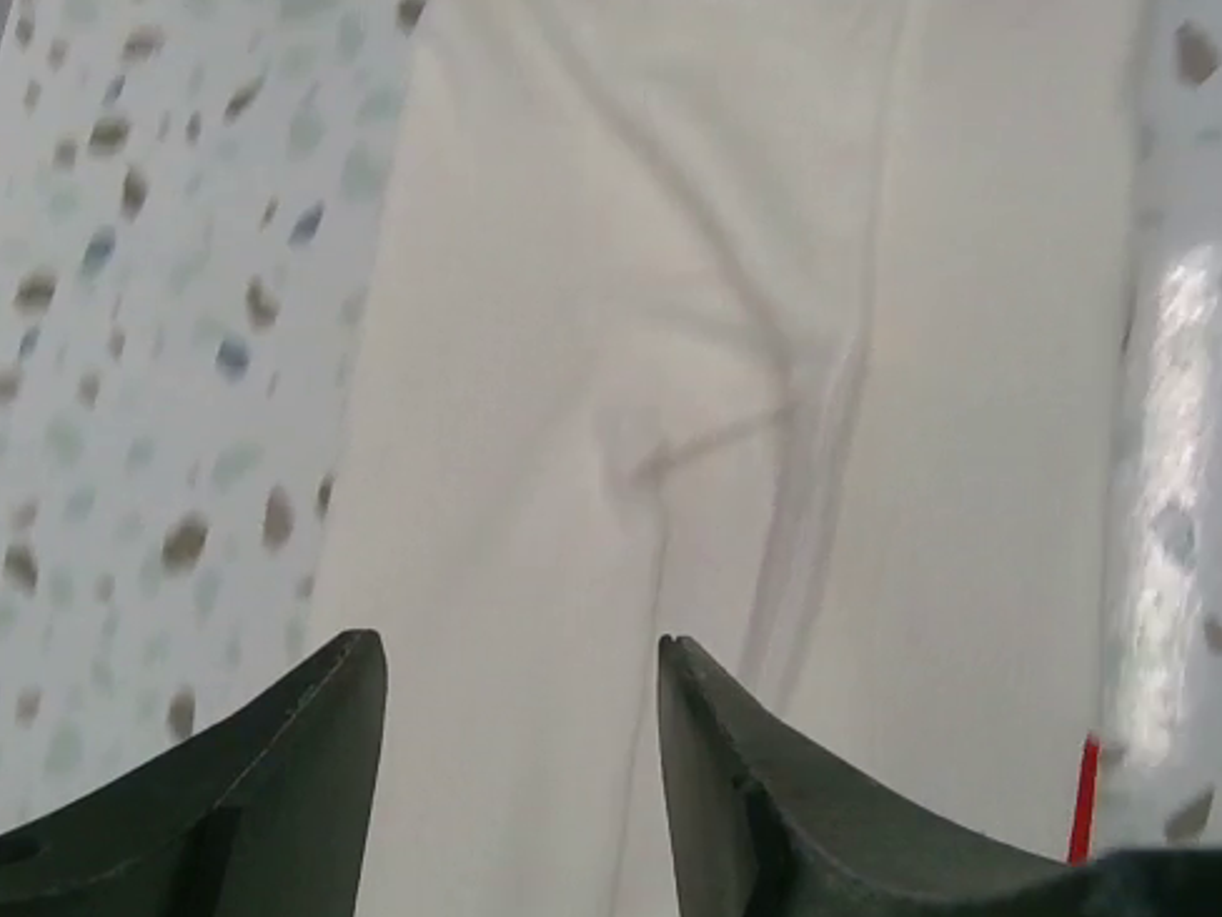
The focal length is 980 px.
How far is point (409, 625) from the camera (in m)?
0.326
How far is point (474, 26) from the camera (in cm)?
36.3
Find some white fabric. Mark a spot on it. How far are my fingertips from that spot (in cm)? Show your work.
Where the fingertips would meet: at (518, 655), depth ~ 14.8 cm
White fabric: at (747, 279), depth ~ 32.0 cm
Ahead = object depth - fingertip depth = 32.0 - 14.8 = 17.2 cm
Right of the fingertips ~ 6.6 cm
Down from the fingertips ~ -9.5 cm
Straight-line distance = sqrt(ahead**2 + right**2 + down**2) = sqrt(17.2**2 + 6.6**2 + (-9.5)**2) = 20.7 cm
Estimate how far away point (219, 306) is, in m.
0.367
